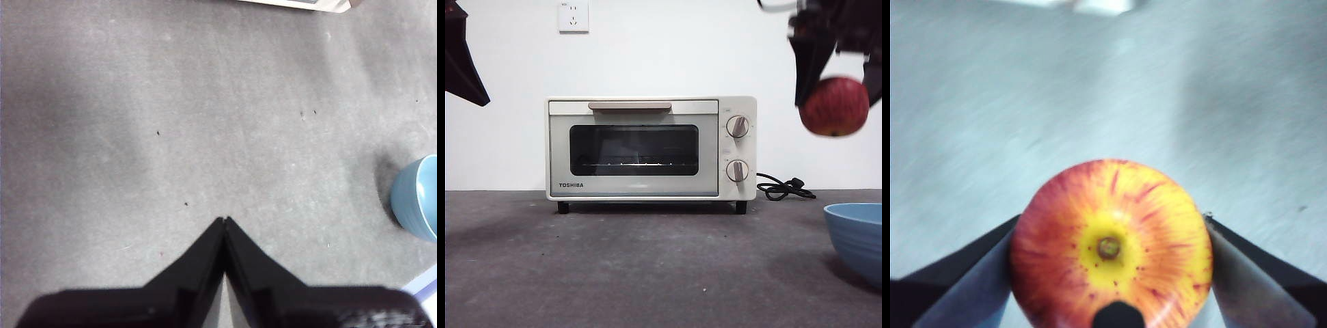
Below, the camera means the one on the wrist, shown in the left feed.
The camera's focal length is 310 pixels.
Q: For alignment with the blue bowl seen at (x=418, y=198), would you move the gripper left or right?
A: right
